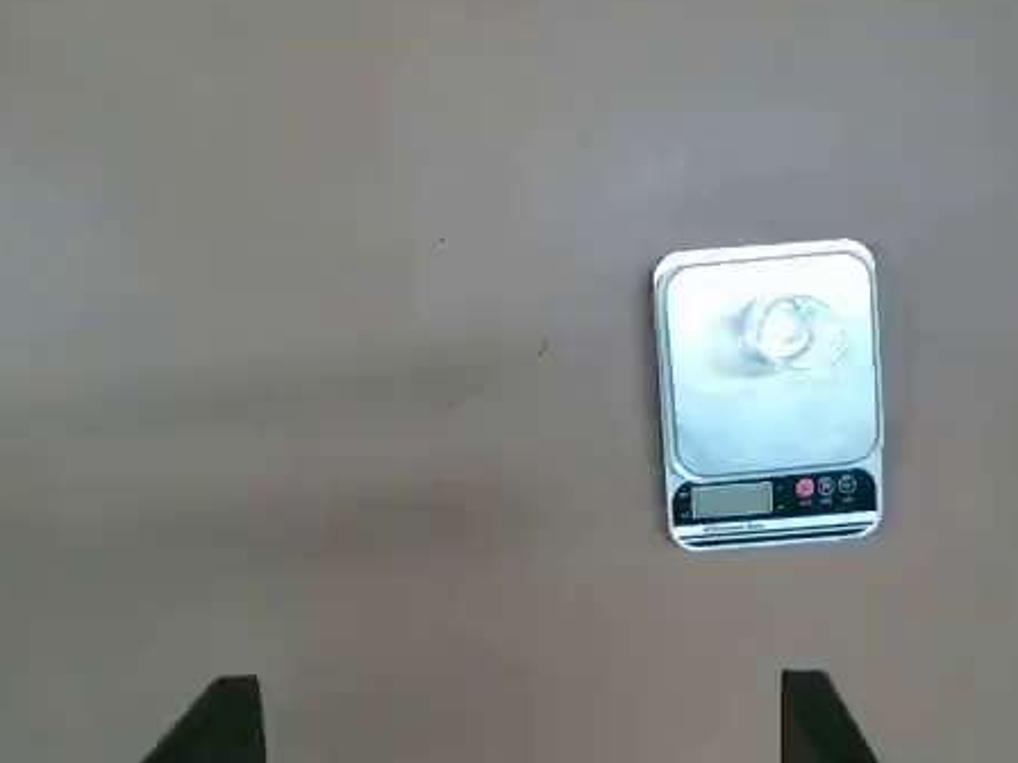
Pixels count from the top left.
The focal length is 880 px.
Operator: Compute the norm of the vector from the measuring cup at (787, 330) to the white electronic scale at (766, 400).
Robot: About 0.048 m.
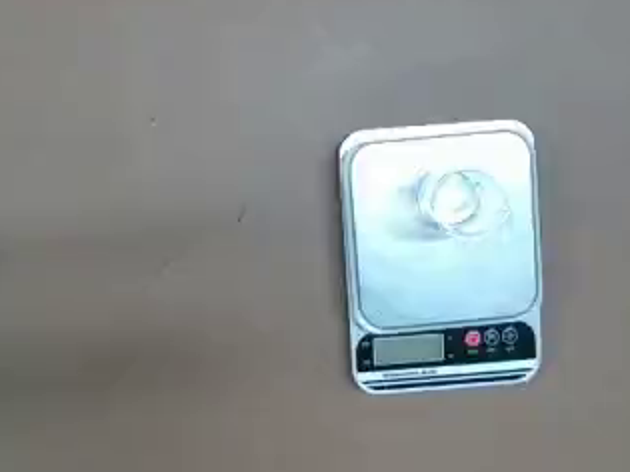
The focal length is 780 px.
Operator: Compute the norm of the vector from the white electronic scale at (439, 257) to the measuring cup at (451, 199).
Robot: About 0.044 m.
